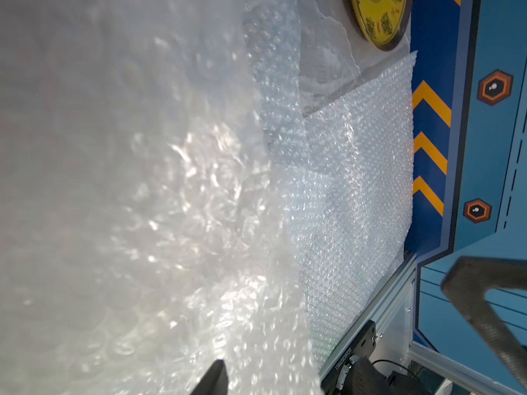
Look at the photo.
- Looking at the image, does the bubble wrap located at 358,131 sit to the right of the end effector? (yes/no)
- Yes
- in my own camera frame should I move up or down so I'm pointing straight at the bubble wrap located at 358,131
- Up
- From the fingertips, how far forward (along the gripper axis) is the bubble wrap located at 358,131 in m?
- 0.273 metres
